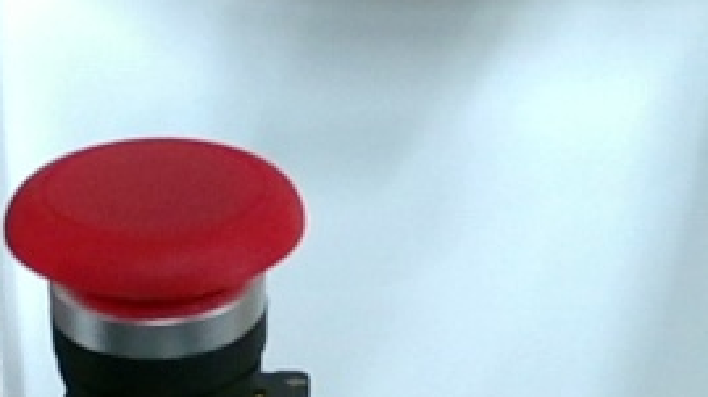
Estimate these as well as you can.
The physical width of the red button comes out to 0.040 m.
The z-distance from the camera to the red button is 0.136 m.
